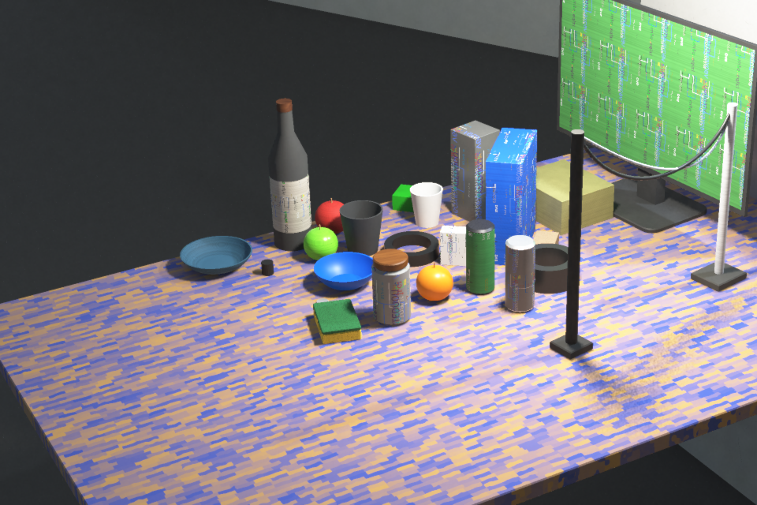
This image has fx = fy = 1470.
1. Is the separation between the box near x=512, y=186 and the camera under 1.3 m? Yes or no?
no
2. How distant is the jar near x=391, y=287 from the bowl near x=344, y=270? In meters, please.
0.24
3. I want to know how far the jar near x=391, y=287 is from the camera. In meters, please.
2.58
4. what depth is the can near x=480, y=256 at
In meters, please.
2.67
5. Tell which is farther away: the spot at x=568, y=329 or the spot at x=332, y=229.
spot at x=332, y=229
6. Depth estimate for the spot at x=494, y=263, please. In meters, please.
2.69
